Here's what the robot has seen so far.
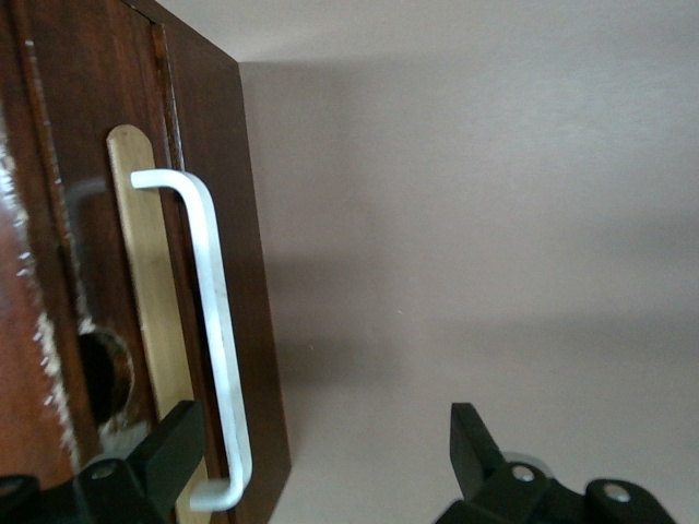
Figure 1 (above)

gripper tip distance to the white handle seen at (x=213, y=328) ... 2.7 in.
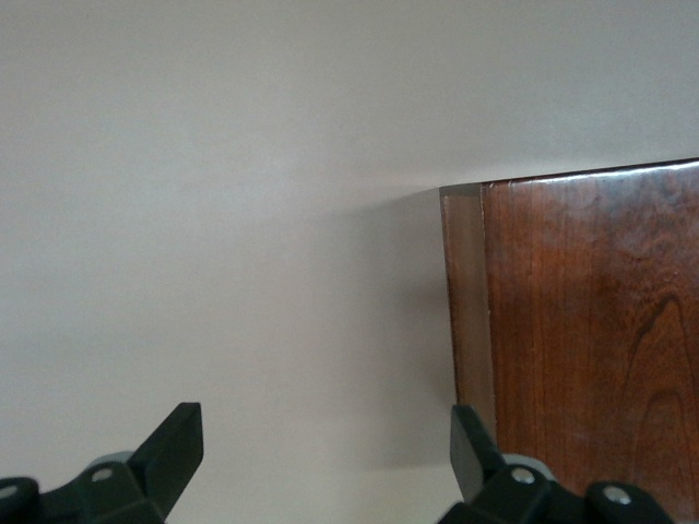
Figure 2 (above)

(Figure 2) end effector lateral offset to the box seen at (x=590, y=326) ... 8.6 in right.
